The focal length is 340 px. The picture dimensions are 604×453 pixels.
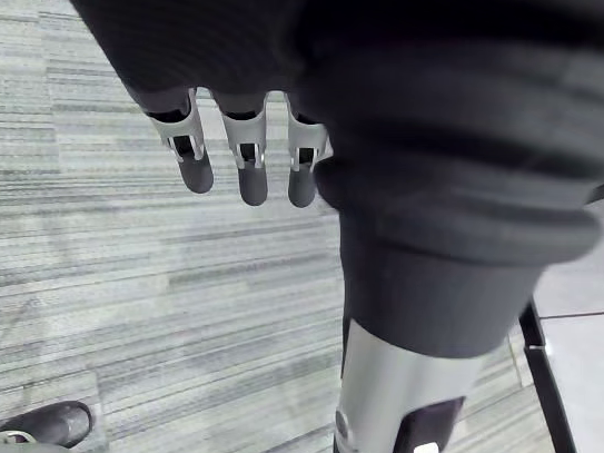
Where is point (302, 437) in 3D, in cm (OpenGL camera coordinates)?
(0.0, -40.3, -61.8)

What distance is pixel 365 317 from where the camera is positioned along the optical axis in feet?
0.202

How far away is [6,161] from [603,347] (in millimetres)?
1272

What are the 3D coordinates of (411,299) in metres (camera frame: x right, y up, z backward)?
(0.019, -0.012, -0.055)

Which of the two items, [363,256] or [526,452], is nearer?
[363,256]

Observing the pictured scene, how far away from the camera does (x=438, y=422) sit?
6.6 centimetres

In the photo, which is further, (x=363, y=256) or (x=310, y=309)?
(x=310, y=309)

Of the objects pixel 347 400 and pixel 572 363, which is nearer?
pixel 347 400

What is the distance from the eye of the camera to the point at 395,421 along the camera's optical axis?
0.210 feet

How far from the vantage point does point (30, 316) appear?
0.500 metres

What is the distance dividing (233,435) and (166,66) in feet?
2.090

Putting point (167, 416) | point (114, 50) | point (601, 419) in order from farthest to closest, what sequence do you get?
point (601, 419), point (167, 416), point (114, 50)

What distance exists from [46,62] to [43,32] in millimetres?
59

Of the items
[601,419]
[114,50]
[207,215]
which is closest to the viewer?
[114,50]

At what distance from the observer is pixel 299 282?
27.10 inches

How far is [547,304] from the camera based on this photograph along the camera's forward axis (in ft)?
2.853

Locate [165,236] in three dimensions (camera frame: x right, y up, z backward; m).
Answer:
(-0.241, -0.018, -0.606)

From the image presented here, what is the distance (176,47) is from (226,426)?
2.084ft

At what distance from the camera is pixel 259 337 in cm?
62.8

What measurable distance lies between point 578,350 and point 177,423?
95.5cm

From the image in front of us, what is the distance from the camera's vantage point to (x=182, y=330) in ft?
1.900

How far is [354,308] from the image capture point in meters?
0.065

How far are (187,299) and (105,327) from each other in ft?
0.417
